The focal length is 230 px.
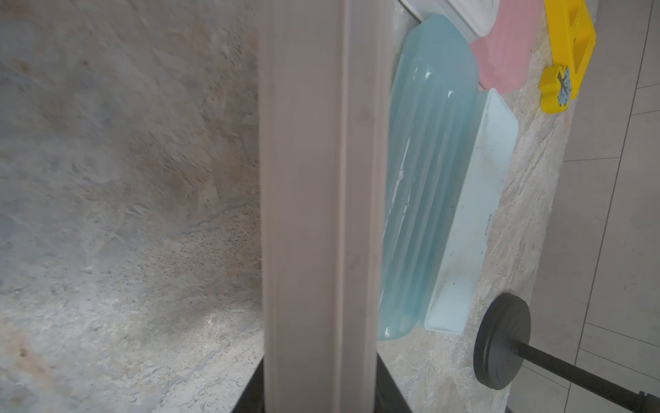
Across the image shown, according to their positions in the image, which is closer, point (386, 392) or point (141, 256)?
point (386, 392)

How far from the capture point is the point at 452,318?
0.200 metres

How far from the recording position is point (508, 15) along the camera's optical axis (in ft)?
0.695

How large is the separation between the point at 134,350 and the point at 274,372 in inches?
3.86

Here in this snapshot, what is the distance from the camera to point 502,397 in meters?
0.337

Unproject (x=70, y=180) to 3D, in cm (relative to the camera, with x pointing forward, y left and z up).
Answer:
(9.4, 10.2, 1.4)

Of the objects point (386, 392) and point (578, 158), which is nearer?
point (386, 392)

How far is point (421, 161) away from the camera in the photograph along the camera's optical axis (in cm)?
17.2

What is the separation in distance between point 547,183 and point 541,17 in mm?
196

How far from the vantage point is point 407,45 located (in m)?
0.158

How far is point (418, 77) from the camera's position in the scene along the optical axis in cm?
15.9

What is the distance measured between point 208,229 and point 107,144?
0.053 m

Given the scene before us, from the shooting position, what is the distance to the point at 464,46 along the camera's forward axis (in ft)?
0.587

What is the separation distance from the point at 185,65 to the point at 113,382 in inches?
5.62

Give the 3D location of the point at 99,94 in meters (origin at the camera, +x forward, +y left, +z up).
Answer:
(0.096, 0.091, 0.047)

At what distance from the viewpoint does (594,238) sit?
355 millimetres

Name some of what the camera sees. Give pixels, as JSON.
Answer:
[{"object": "off-white pencil case", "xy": [318, 171]}]

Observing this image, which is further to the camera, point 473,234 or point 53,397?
point 473,234
